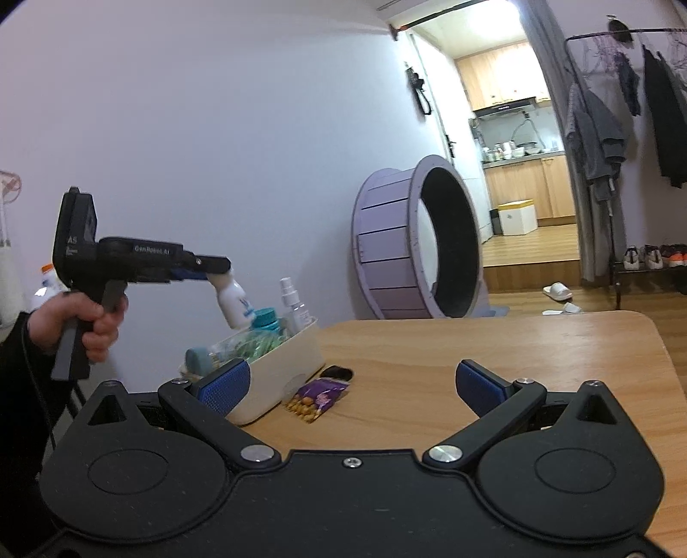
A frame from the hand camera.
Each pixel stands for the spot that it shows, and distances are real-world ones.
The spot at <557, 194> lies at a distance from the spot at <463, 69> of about 1.87 m.
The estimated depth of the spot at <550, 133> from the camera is 2.93 m.
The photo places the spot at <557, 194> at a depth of 2.76 m.
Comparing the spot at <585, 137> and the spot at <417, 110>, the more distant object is the spot at <417, 110>.
